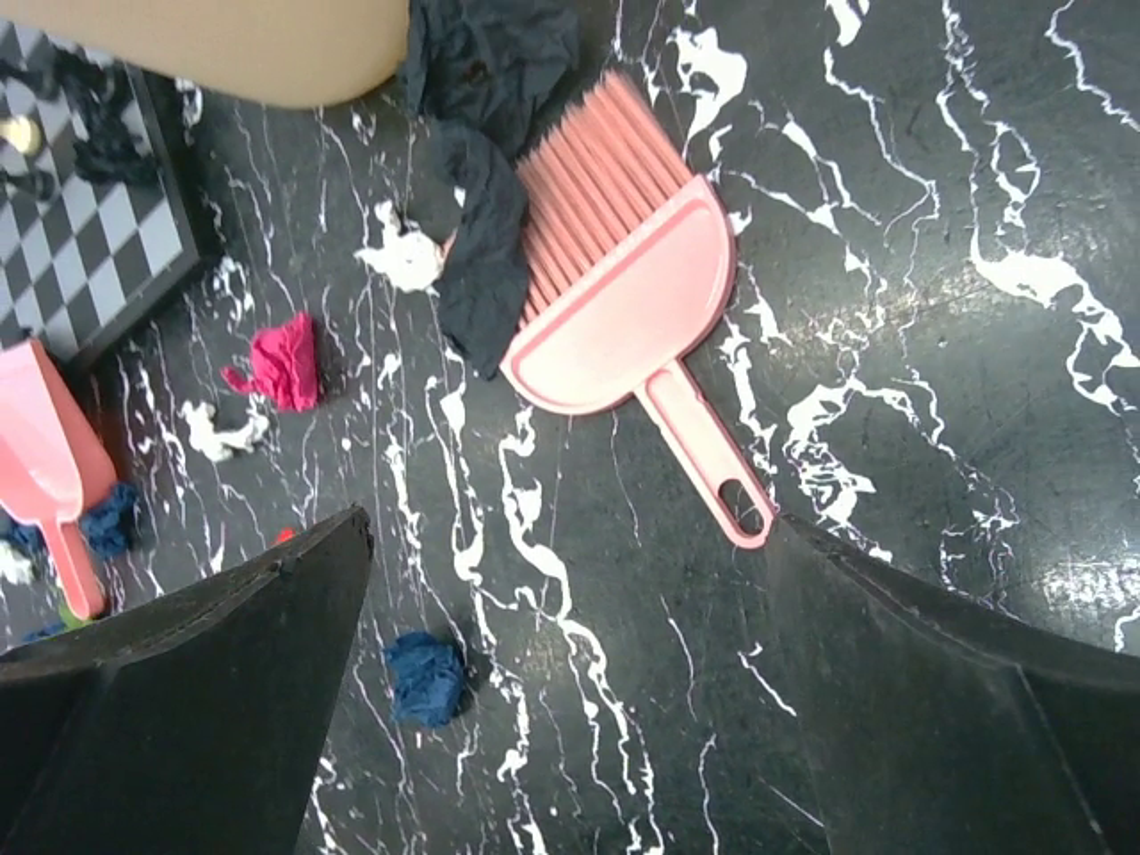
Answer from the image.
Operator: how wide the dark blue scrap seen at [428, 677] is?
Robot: 4.0 centimeters wide.
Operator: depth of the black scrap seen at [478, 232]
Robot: I'd estimate 28.8 centimeters.
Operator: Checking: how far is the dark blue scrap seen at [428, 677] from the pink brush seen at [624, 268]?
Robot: Somewhere around 21.8 centimeters.
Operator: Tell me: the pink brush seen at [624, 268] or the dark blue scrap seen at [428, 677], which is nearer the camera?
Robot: The pink brush is closer to the camera.
